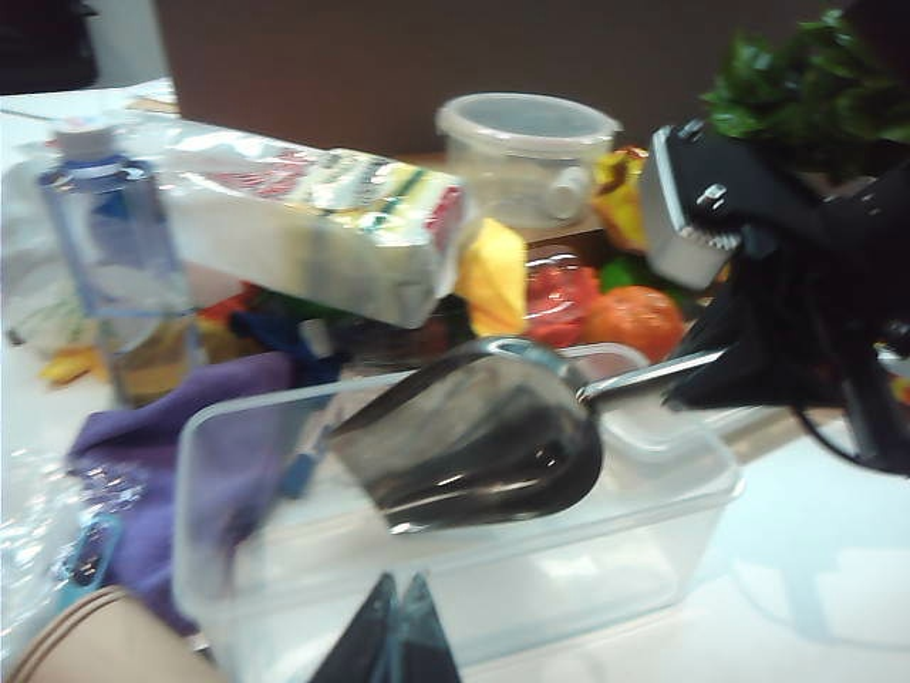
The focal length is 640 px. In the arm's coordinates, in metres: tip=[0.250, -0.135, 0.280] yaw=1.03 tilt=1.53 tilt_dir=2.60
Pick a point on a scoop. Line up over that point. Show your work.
Scoop: pixel (469, 443)
Where the gripper would land: below the picture
Error right in the picture ≈ 0.014 m
Error up in the picture ≈ 0.225 m
Picture right, in the arm's axes = (cos(yaw), sin(yaw)) = (cos(1.03), sin(1.03)) = (0.515, 0.857)
Picture up, in the arm's axes = (-sin(yaw), cos(yaw)) = (-0.857, 0.515)
Move = error right × picture right + error up × picture up = 0.014 × (0.515, 0.857) + 0.225 × (-0.857, 0.515) = (-0.186, 0.128) m
Goal = tip + move = (0.250, -0.135) + (-0.186, 0.128) = (0.064, -0.007) m
Distance to move = √((-0.186)² + 0.128²) = 0.226 m
Lined up already (within 0.02 m)? 0.226 ≥ 0.02, so no
